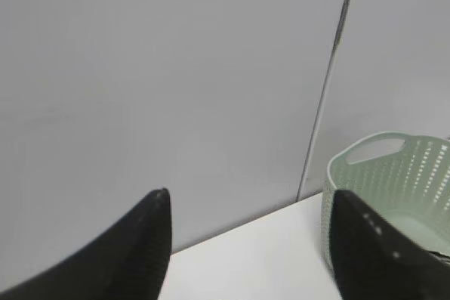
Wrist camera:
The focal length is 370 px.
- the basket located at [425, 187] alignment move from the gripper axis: 17.4 centimeters to the right, 11.8 centimeters down.
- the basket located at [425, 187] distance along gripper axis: 21.6 centimeters.
